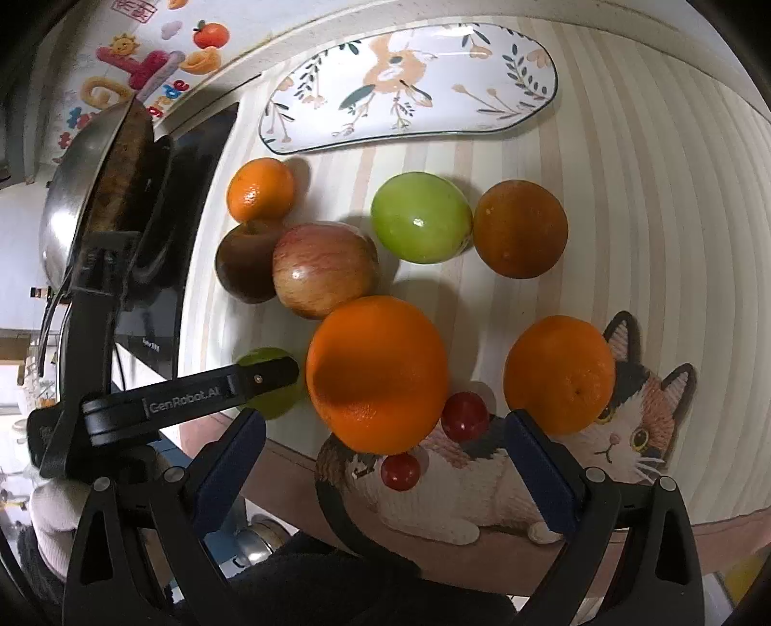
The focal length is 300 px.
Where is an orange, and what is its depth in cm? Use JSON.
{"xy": [376, 366], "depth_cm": 13.5}
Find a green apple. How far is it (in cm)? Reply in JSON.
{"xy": [421, 216], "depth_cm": 14.4}
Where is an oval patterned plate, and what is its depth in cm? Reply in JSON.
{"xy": [448, 77], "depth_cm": 18.1}
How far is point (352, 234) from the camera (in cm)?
16.6
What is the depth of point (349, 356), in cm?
13.9
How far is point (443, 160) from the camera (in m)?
0.189
